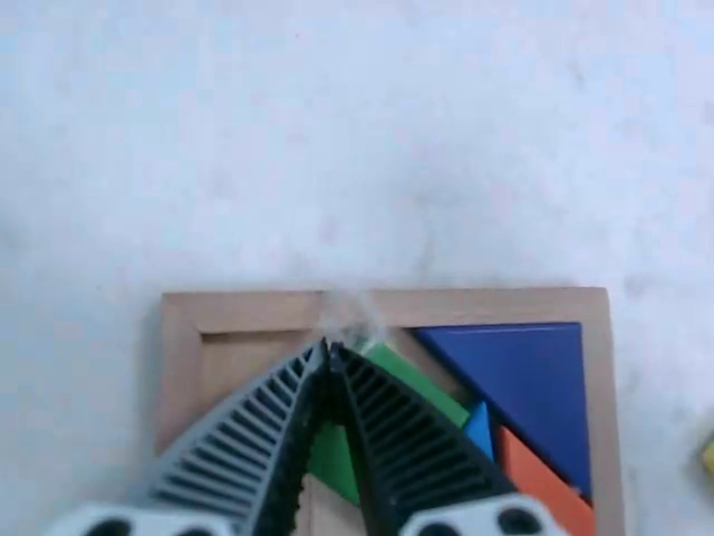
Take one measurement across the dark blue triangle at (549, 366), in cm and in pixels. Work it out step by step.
Actual span ≈ 3.0 cm
Edge pixels: (499, 417), (581, 334)
Span in the image = √((581 − 499)² + (417 − 334)²) = 117 px
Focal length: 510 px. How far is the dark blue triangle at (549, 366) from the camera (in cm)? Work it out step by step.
Depth = focal length × actual span ÷ span in the image = 510 × 3.0 ÷ 117 = 13.1 cm
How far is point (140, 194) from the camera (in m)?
0.117
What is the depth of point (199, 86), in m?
0.120
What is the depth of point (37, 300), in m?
0.112
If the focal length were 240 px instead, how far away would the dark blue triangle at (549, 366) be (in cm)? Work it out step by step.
Depth = focal length × actual span ÷ span in the image = 240 × 3.0 ÷ 117 = 6.2 cm
